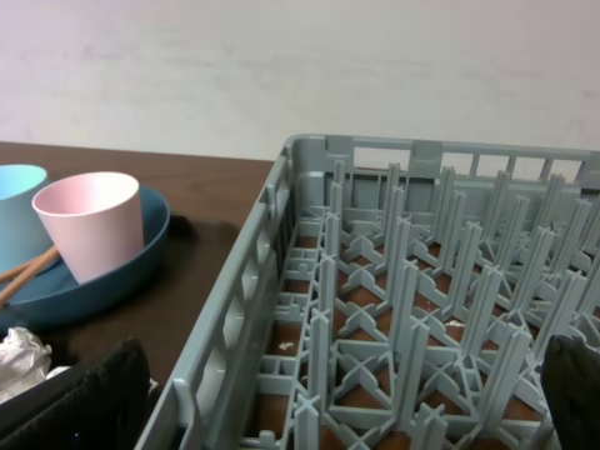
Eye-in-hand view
Query: How far are the tips of the gripper jaws from the blue plate at x=55, y=300?
1: 7.0 cm 2: 27.3 cm 3: 53.7 cm 4: 13.8 cm
Result: 2
